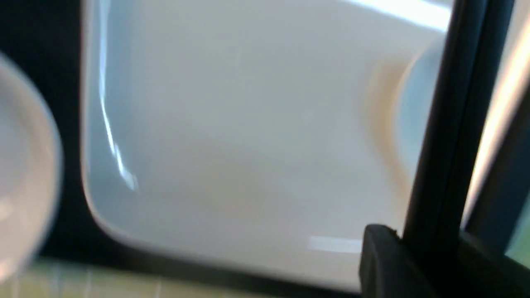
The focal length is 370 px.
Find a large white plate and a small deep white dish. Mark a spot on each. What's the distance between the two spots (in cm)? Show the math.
Large white plate: at (243, 174), depth ≈ 24.8 cm
Small deep white dish: at (30, 141), depth ≈ 23.3 cm
Gap across the image ≈ 13.2 cm
Depth gap = 24.8 − 23.3 = 1.5 cm
Distance = √(gap across the image² + depth gap²) = √(13.2² + 1.5²) = 13.3 cm
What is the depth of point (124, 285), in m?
0.270
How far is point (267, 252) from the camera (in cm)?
26.3
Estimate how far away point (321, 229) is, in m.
0.261
